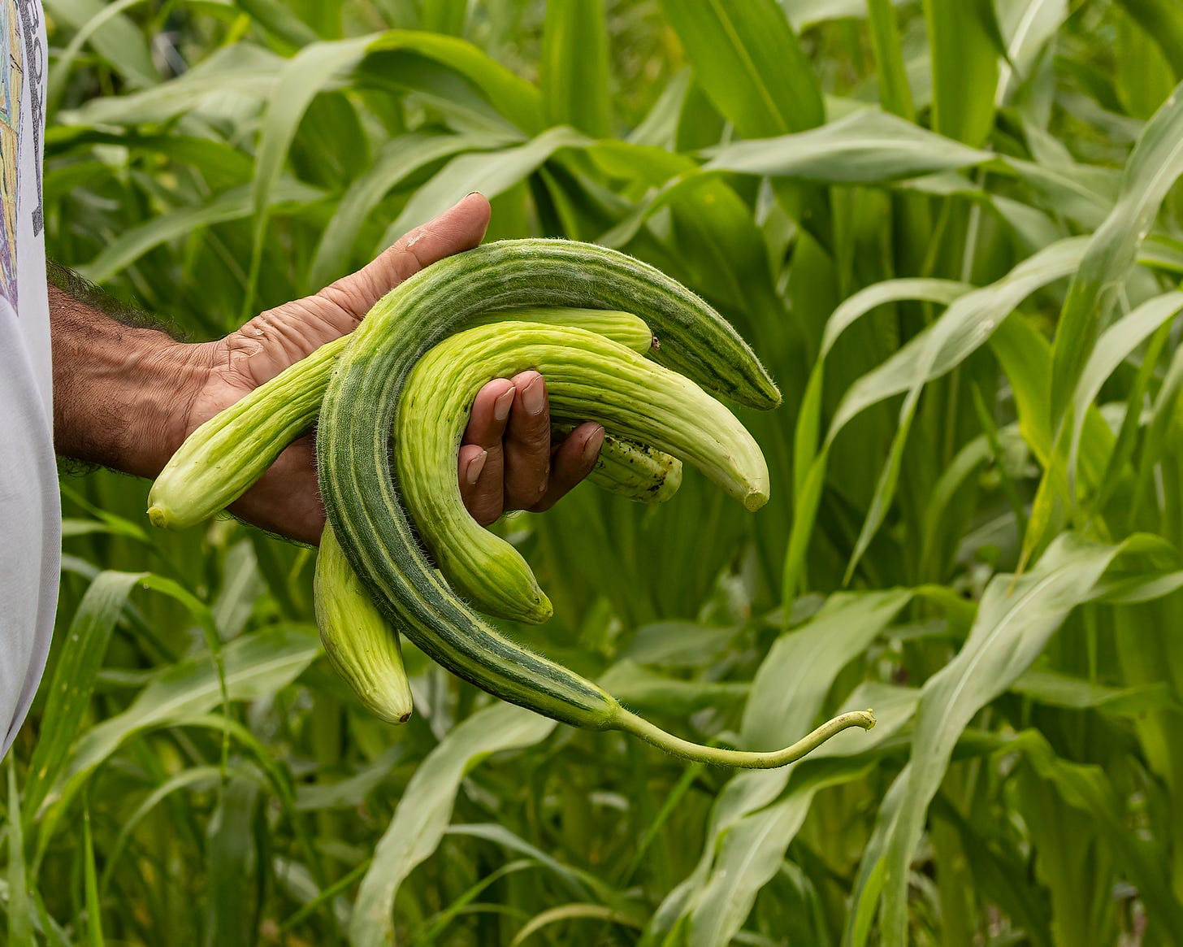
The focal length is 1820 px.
Based on this photo, what's the distance between pixel (660, 319) and the cucumber stem at (738, 755)?
1: 0.165 metres 2: 0.249 metres
2: 0.249 metres
Based on this photo, what's the distance between pixel (123, 458) and pixel (2, 679)?
1: 0.124 metres 2: 0.228 metres
2: 0.228 metres
The cucumber stem at (738, 755) is how far from the camera?
1: 0.197 metres 2: 0.388 metres 3: 1.498 metres 4: 0.762 metres
4: 0.762 metres
